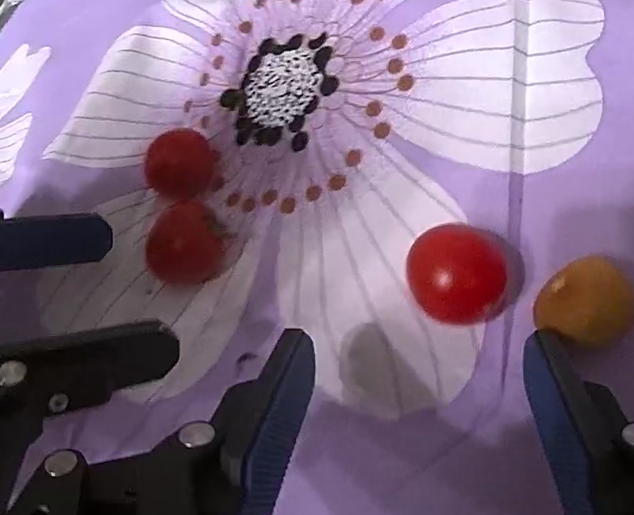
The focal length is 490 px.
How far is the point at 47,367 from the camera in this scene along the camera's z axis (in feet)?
0.33

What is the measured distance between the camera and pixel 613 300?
0.338 feet

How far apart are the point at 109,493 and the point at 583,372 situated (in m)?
0.11

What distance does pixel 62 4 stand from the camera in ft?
1.10

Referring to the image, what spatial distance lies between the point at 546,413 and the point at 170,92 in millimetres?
196

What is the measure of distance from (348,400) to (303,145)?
0.09m

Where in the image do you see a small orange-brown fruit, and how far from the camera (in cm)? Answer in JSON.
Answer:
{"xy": [586, 301], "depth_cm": 10.5}

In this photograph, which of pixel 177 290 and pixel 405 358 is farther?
pixel 177 290

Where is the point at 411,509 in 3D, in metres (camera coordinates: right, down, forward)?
(0.022, 0.067, 0.115)

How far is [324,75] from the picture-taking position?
0.17 meters

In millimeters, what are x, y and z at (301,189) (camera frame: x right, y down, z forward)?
(-6, -24, 172)

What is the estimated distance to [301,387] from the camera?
0.11m

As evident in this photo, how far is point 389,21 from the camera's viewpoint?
164 mm

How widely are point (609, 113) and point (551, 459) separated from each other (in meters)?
0.10

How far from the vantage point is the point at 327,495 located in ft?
0.41

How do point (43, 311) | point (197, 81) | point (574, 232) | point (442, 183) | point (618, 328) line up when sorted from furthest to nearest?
point (197, 81) → point (43, 311) → point (442, 183) → point (574, 232) → point (618, 328)

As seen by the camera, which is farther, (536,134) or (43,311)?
(43,311)

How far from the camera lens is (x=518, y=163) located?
0.456 ft
